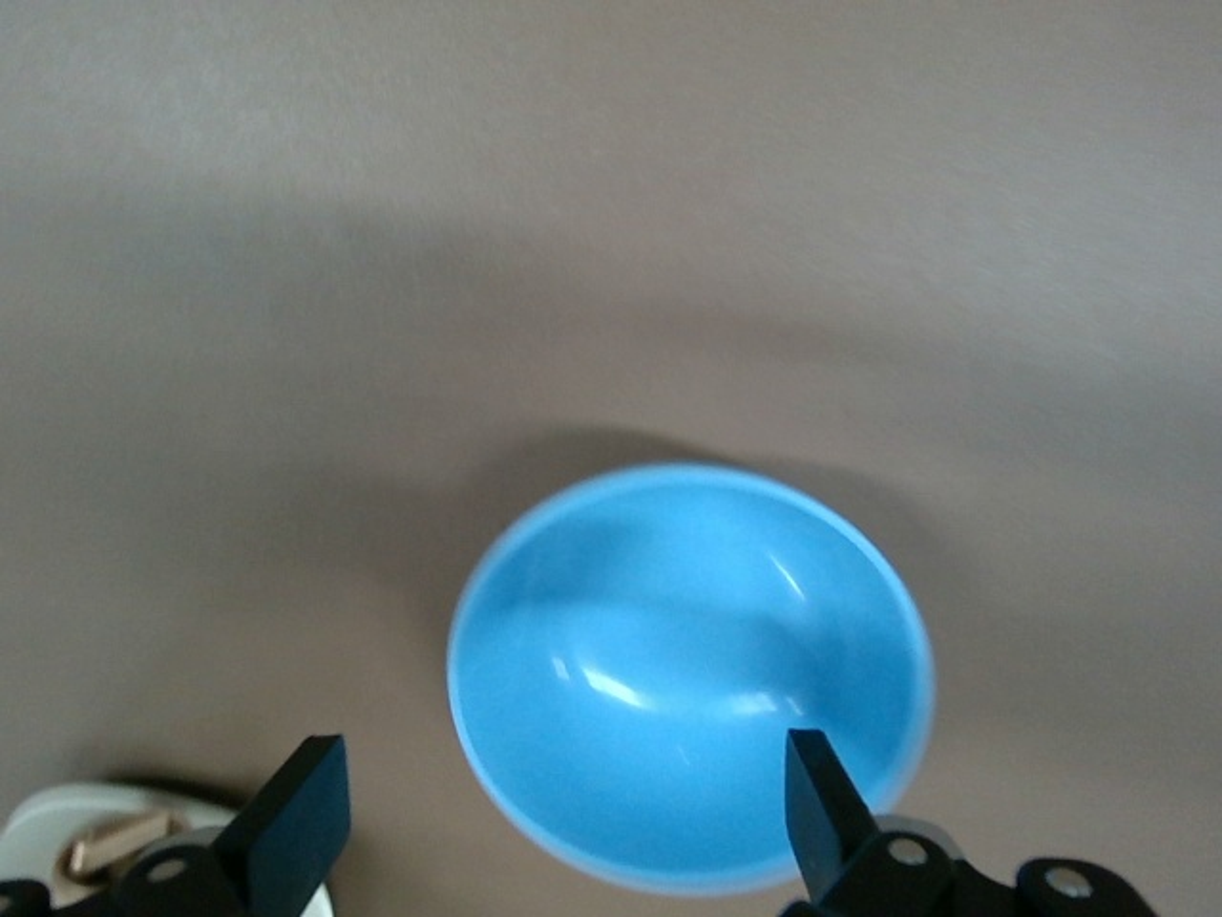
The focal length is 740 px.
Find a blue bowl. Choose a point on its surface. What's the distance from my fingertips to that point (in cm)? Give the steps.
Where the fingertips would meet: pixel (570, 746), depth ≈ 16.4 cm
Blue bowl: pixel (686, 669), depth ≈ 26.1 cm
Forward = object depth − fingertip depth = 26.1 − 16.4 = 9.7 cm
Right of the fingertips ≈ 3.5 cm
Down from the fingertips ≈ 0.9 cm
Total distance = √(forward² + right² + down²) = √(9.7² + 3.5² + 0.9²) = 10.4 cm
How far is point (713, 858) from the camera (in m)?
0.232
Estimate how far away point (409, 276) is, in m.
0.235
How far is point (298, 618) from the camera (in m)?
0.273
